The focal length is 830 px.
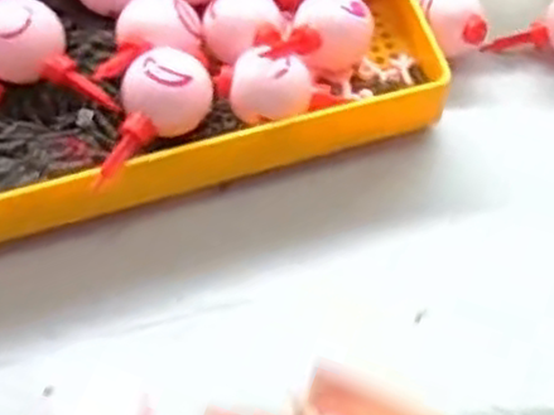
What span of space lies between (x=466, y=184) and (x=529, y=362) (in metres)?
0.082

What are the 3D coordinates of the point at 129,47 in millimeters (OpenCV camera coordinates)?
(-58, -65, 345)

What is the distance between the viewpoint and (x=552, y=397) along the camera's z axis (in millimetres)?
309

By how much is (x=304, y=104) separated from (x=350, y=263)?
0.227 ft

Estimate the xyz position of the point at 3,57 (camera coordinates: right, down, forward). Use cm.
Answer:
(-10.7, -6.1, 34.9)

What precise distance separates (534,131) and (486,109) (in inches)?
0.97

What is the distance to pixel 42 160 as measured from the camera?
0.347m

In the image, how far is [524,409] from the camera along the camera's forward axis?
1.009 ft

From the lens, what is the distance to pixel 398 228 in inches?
13.82

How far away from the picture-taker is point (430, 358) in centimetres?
32.5

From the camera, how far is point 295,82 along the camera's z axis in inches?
13.30

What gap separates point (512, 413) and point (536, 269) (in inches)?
2.42

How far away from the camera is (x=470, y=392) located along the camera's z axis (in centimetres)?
31.5

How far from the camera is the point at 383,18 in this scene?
0.397 meters

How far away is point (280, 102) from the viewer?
1.112ft

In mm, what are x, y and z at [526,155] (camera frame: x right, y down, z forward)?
(113, -23, 360)
